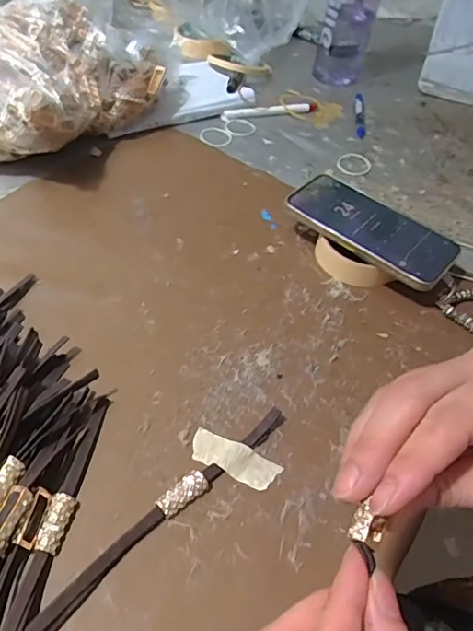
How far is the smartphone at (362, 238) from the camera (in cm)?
48.6
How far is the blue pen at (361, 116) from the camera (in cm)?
68.8
